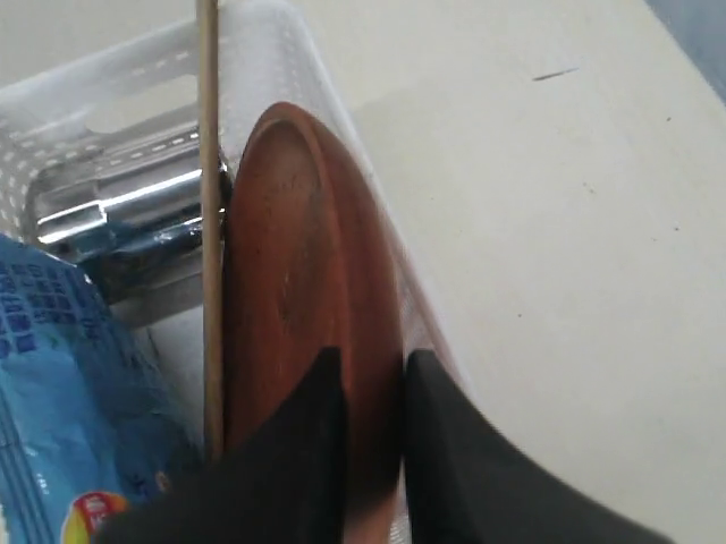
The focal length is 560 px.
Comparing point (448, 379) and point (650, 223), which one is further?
point (650, 223)

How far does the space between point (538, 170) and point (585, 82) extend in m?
0.06

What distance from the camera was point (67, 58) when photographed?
1.047 ft

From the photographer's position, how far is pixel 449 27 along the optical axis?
0.32m

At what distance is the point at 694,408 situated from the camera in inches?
9.90

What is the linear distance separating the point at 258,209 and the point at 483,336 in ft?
0.43

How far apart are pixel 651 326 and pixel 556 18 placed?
17.6 centimetres

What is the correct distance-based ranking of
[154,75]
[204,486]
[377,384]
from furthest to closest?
[154,75] > [377,384] > [204,486]

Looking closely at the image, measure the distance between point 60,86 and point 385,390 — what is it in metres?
0.19

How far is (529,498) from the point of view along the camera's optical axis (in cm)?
6.5

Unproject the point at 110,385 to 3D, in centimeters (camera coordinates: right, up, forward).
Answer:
(-6.7, -3.6, 15.1)

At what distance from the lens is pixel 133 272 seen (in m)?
0.24

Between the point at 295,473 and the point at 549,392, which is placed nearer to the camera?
the point at 295,473

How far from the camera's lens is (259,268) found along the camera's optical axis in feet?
0.63

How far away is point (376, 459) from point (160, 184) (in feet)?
0.57

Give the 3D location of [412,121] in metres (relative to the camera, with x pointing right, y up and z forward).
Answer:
(0.027, 0.070, 0.303)

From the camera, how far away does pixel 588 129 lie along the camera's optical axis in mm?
295

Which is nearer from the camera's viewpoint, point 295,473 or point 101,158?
point 295,473

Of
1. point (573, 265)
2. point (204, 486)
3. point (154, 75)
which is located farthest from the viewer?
point (573, 265)

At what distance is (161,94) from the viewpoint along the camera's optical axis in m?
0.31

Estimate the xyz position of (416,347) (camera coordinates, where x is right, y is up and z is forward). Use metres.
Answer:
(0.026, -0.046, 0.264)

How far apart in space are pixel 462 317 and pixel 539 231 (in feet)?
0.19

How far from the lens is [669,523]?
239 millimetres
